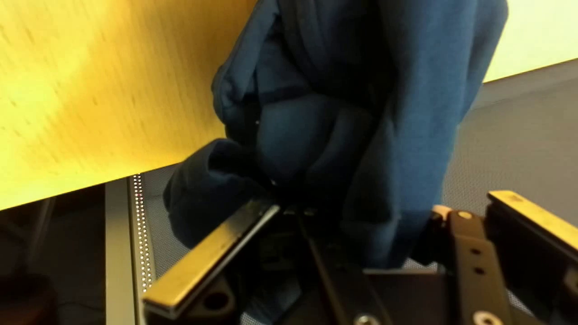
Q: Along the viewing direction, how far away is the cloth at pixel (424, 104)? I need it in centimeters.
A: I'd estimate 10.2 centimeters.
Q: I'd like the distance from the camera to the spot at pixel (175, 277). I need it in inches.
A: Around 3.5 inches.
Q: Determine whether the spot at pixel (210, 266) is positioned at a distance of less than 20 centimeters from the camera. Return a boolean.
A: True
